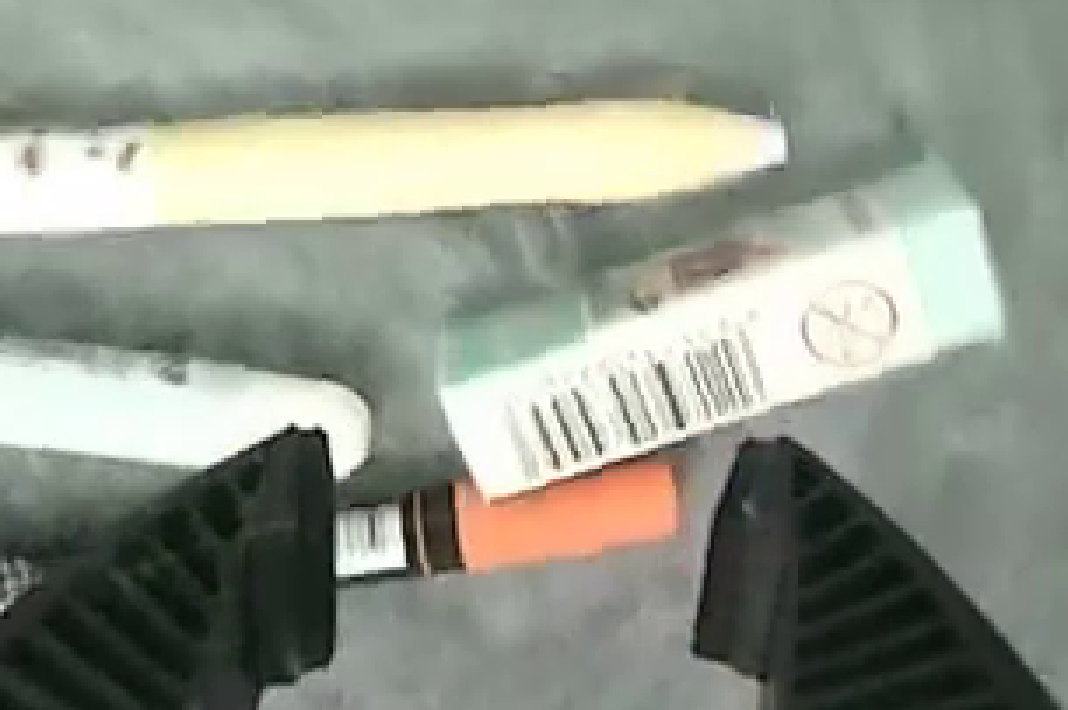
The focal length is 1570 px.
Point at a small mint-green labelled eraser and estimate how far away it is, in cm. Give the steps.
Pixel: (716, 337)
Edges: (445, 418), (986, 238)
Apparent size = √((986 − 445)² + (418 − 238)²) = 570 px
True size ≈ 6.1 cm
Distance = focal length × true size ÷ apparent size = 1570 × 6.1 ÷ 570 = 16.8 cm
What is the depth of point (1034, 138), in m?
0.178
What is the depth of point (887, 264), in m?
0.167
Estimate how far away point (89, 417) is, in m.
0.184
